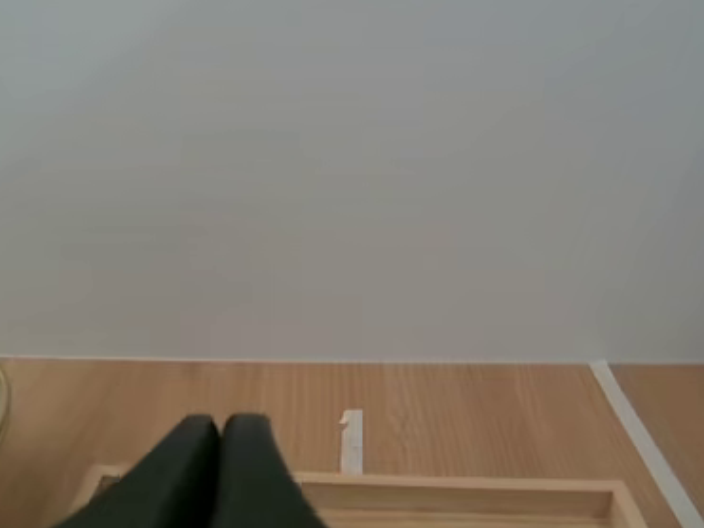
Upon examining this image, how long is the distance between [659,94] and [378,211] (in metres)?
0.178

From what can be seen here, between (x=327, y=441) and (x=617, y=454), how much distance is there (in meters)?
0.160

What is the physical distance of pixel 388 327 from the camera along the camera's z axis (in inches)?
19.63

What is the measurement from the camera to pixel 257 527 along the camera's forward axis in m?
0.078

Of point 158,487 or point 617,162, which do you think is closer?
point 158,487

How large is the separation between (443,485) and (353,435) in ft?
0.284

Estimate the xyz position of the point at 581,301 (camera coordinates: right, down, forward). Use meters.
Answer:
(0.149, 0.024, 0.489)

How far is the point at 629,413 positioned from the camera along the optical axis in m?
0.452

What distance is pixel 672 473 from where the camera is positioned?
39.9cm

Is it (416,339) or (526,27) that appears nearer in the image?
(526,27)

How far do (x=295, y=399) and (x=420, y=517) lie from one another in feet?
0.443

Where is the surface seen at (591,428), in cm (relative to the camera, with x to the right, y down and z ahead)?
(13.8, 9.5, 43.8)

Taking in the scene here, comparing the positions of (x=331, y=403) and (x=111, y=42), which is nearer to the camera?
(x=111, y=42)

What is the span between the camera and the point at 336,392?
1.556 feet

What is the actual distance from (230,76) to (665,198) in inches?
10.85

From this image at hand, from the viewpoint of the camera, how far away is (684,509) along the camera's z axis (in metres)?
0.373

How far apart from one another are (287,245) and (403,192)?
0.082 metres

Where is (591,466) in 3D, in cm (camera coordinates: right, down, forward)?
(12.7, 10.8, 40.4)

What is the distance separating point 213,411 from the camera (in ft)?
1.483

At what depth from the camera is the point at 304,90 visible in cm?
43.7

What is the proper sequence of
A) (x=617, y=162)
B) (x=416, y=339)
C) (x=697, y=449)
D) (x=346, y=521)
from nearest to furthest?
(x=346, y=521)
(x=697, y=449)
(x=617, y=162)
(x=416, y=339)

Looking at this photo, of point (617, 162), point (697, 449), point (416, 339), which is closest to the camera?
point (697, 449)

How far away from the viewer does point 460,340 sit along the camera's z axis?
502 millimetres
